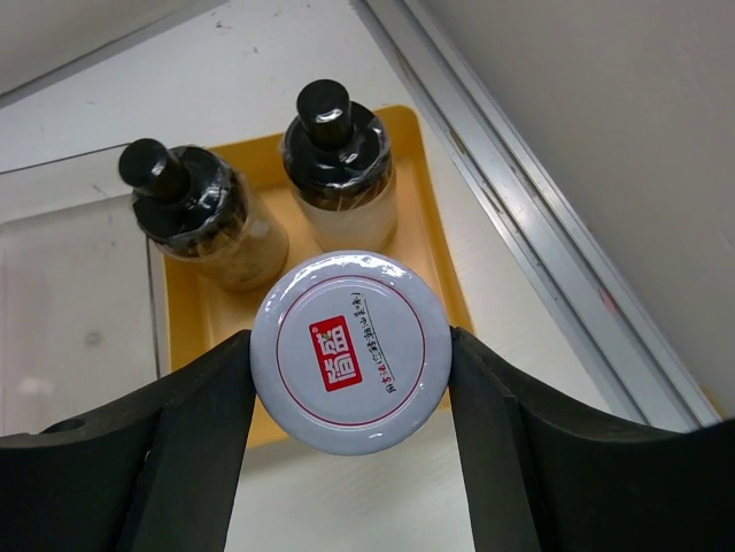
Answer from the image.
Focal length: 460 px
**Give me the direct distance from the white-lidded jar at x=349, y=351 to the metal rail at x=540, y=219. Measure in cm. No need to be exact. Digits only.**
27

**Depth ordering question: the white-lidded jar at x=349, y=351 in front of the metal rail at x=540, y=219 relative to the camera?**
Yes.

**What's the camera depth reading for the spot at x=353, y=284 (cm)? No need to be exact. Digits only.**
14

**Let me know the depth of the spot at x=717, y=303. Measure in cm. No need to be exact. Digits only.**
29

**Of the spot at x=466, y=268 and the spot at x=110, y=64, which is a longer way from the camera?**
spot at x=110, y=64

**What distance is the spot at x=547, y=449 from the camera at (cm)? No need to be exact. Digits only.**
7

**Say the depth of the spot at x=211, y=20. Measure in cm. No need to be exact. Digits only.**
40

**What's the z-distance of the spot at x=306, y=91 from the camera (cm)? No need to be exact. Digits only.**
20

